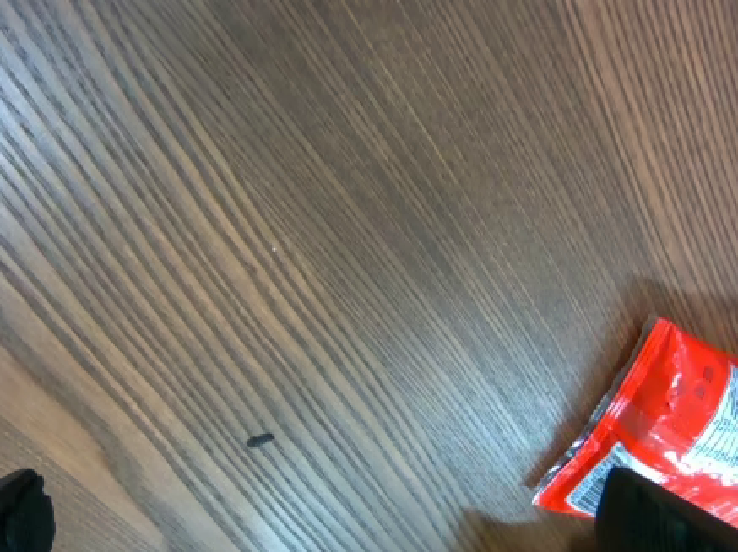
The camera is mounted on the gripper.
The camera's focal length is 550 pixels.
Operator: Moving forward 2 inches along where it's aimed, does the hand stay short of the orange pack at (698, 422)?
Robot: yes
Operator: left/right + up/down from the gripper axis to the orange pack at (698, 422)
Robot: right: 6.4 inches; down: 3.1 inches
